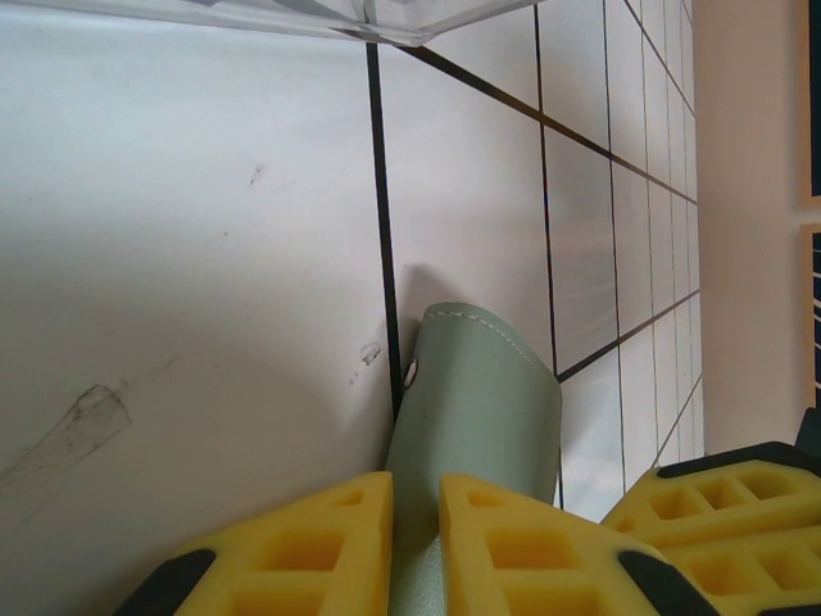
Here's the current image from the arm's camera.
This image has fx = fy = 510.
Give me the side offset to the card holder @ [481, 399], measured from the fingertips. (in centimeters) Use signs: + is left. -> -1.4
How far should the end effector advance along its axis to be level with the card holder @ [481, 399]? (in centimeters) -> 2.1
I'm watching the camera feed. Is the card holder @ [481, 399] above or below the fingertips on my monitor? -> above
